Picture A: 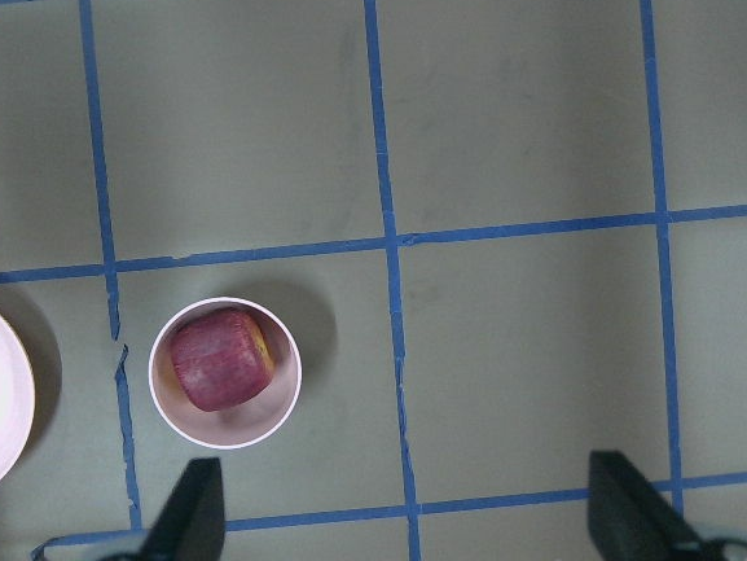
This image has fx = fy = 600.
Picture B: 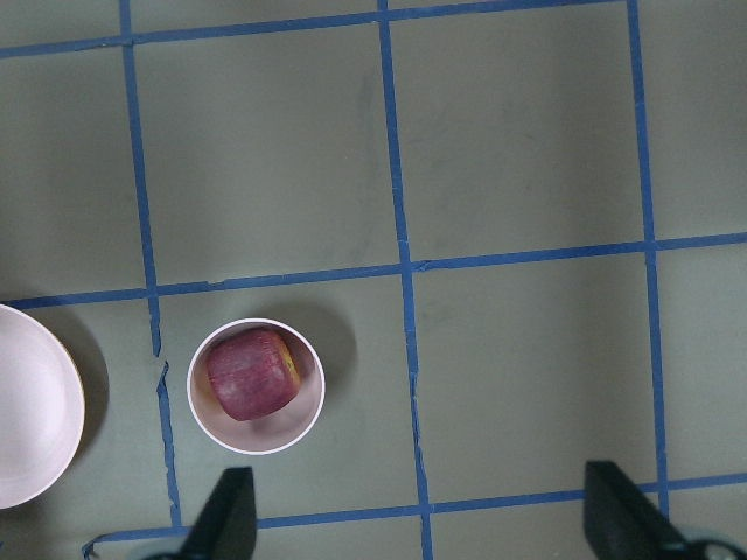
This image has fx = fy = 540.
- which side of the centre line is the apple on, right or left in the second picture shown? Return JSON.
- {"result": "left"}
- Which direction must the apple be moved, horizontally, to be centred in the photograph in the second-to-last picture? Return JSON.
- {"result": "right"}
